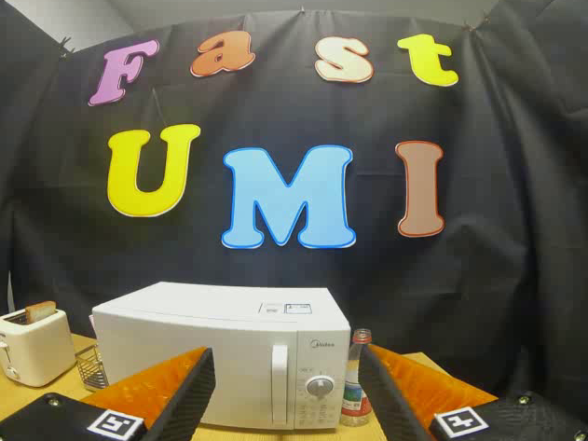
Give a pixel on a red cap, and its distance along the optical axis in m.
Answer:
(362, 337), 0.408 m

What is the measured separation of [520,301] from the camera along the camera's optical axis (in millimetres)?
657

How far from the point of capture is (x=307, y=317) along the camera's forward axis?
16.21 inches

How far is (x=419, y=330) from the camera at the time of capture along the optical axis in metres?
0.719

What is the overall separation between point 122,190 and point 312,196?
22.12 inches

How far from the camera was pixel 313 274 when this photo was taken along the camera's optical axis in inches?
29.82

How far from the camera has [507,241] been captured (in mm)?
692

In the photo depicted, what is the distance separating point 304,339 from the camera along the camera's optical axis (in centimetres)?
37.0

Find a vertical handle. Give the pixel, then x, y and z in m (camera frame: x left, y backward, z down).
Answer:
(280, 385), at (0.018, -0.355, 0.254)

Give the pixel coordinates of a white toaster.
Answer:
(30, 346)

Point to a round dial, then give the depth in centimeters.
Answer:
(319, 387), 36.3 centimeters

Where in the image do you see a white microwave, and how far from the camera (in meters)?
(237, 352), 0.366 meters

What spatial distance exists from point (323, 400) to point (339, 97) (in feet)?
2.767

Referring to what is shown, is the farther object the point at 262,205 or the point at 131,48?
the point at 131,48

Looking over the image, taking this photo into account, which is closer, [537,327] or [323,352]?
[323,352]

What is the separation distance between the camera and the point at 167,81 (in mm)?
878

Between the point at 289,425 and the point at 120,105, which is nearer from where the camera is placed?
the point at 289,425

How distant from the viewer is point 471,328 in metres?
0.688

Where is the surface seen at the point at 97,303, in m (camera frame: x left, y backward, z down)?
(0.601, -0.763, 0.286)

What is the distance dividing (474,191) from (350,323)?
53.1 cm

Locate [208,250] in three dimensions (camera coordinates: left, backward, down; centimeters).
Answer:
(22.7, -78.4, 9.0)

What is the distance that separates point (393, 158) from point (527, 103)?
0.519 m

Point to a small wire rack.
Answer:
(90, 367)
